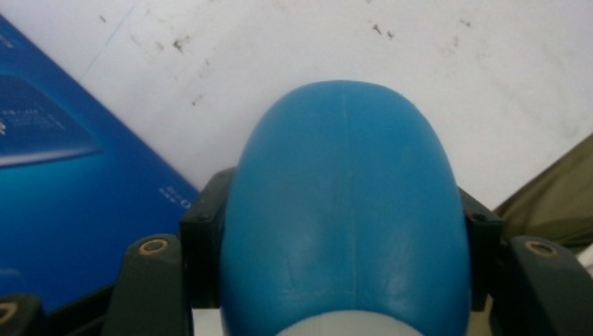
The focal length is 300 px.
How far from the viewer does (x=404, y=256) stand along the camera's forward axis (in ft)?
0.21

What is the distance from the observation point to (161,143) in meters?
0.23

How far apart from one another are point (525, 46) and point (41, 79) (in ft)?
1.05

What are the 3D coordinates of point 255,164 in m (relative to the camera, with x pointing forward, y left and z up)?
(0.080, 0.011, 0.001)

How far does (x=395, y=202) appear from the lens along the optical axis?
69 millimetres

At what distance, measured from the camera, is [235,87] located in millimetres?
218

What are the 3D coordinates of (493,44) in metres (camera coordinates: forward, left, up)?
(0.201, -0.131, 0.083)

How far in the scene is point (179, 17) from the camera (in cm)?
21.0

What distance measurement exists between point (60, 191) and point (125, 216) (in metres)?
0.03

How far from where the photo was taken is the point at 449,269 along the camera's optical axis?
67 mm

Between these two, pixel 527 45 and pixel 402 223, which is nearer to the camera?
pixel 402 223

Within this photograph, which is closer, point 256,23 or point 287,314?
point 287,314

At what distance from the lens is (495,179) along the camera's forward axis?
0.22m

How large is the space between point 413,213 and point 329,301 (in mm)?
27

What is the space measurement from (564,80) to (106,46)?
320mm

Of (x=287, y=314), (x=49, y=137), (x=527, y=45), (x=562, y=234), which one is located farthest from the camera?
(x=562, y=234)

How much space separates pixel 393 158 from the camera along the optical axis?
2.97 inches
